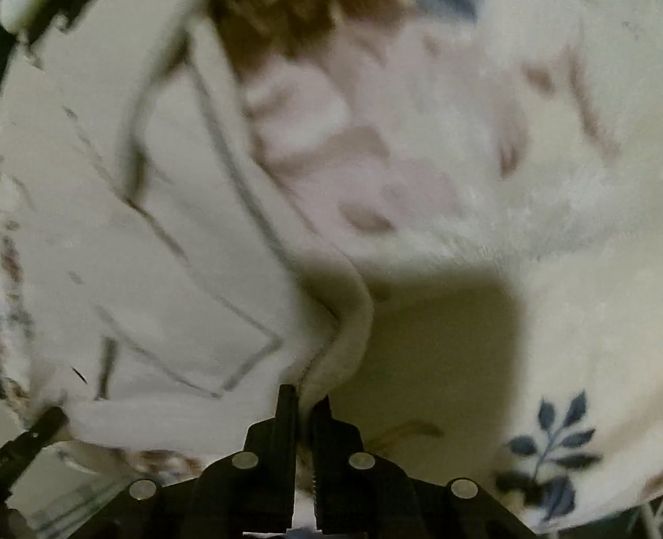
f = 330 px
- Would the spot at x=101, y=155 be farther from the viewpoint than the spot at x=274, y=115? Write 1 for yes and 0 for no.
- 1
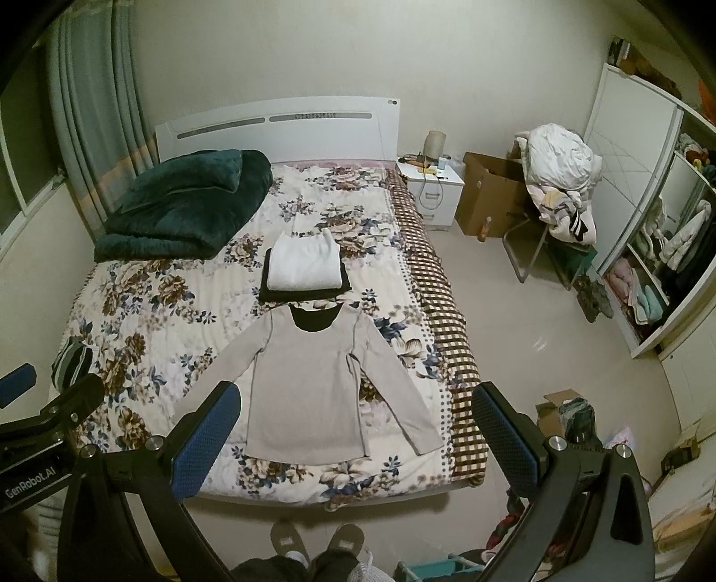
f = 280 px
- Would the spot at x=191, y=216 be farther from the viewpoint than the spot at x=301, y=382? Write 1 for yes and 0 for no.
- 1
